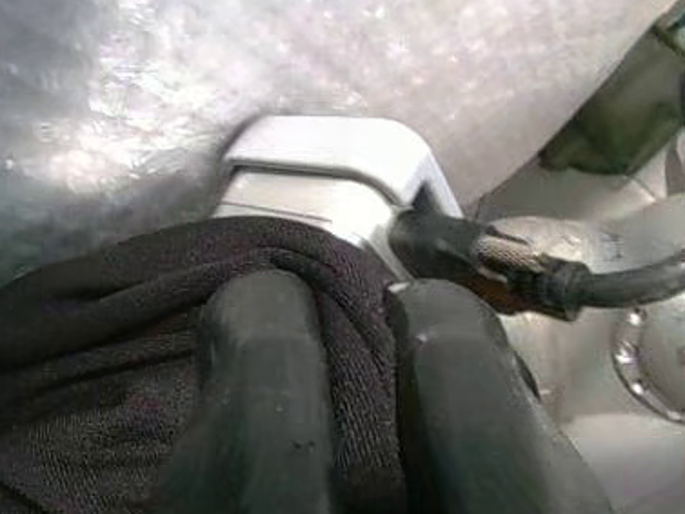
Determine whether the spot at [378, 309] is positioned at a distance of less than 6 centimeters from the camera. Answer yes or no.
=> no
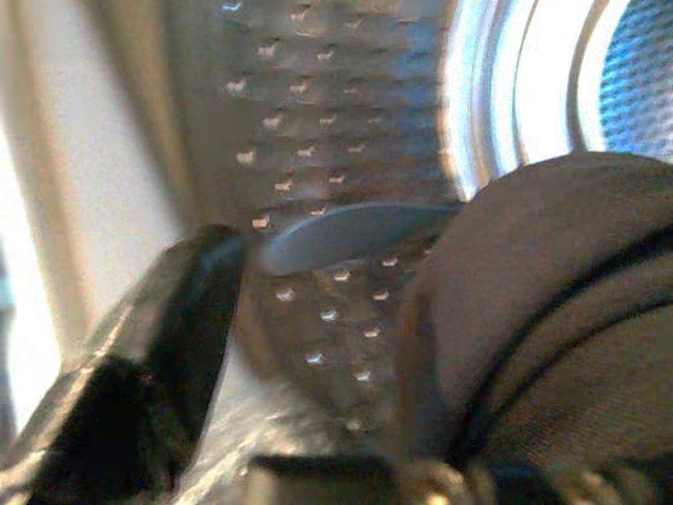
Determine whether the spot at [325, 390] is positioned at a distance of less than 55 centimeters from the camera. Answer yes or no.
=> yes
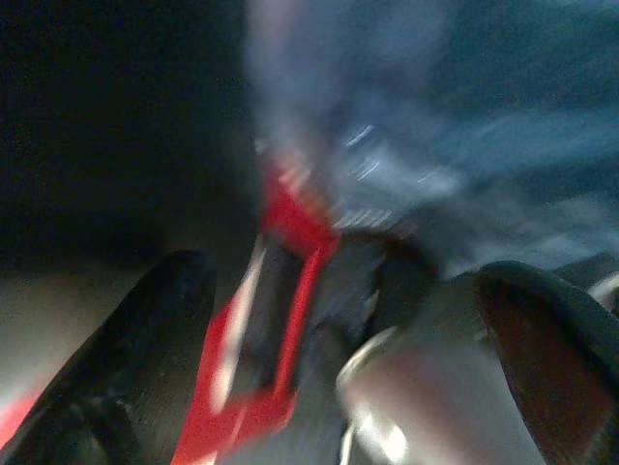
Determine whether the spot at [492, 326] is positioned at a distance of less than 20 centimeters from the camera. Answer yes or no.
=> yes
